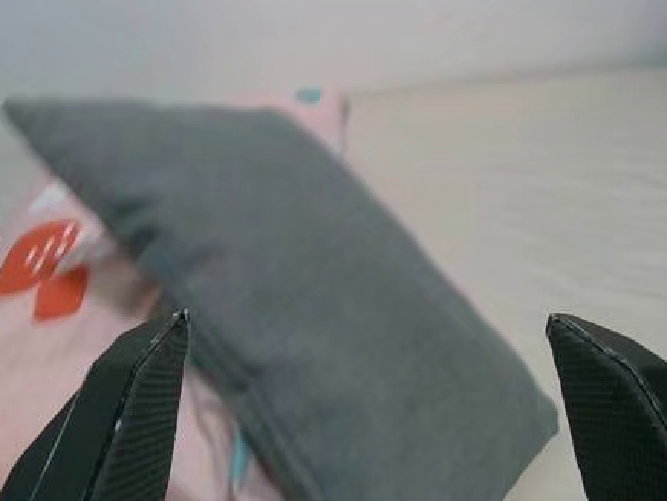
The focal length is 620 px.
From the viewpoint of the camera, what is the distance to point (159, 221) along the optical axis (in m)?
0.363

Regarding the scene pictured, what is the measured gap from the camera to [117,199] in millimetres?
365

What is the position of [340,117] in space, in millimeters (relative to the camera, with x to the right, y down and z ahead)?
(7, -175, 805)

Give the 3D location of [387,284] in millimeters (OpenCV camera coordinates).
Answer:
(34, 21, 400)

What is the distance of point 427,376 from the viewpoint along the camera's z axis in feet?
1.226

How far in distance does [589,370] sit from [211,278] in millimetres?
283

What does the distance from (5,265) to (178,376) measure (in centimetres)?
48.1

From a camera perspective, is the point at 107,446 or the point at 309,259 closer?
the point at 107,446

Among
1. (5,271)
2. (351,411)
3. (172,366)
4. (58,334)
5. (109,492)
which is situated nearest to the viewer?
(109,492)

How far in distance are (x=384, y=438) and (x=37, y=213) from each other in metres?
0.408

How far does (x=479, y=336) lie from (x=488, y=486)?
10.3cm

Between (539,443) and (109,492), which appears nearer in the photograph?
(109,492)

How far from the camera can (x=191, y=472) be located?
1.249 ft

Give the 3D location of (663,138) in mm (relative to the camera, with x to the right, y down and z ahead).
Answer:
(495, -169, 932)

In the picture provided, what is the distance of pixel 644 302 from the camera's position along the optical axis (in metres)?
0.666

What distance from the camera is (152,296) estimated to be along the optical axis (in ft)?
1.511

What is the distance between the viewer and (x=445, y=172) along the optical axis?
34.10 inches

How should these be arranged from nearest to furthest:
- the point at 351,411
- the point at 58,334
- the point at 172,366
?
the point at 172,366 < the point at 351,411 < the point at 58,334

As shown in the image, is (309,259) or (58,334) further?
(58,334)

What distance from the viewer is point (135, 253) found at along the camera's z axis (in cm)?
37.4

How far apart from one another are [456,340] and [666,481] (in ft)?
1.100

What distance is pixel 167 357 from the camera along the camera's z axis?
0.316 feet

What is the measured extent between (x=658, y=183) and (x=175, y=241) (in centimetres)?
72.7
